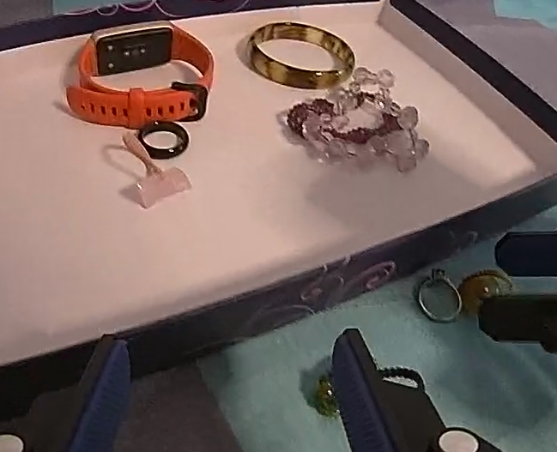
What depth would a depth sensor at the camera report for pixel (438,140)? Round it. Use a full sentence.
From where the picture was taken, pixel (438,140) is about 26cm away.
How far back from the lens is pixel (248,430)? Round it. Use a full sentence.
Pixel (248,430) appears at a camera distance of 15cm.
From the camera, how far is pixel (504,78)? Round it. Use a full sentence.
The camera is separated from pixel (504,78) by 28cm.
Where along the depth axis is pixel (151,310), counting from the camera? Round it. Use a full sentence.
By my estimate, pixel (151,310) is 17cm from the camera.
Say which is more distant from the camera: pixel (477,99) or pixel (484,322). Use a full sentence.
Of the pair pixel (477,99) and pixel (484,322), the one farther out is pixel (477,99).
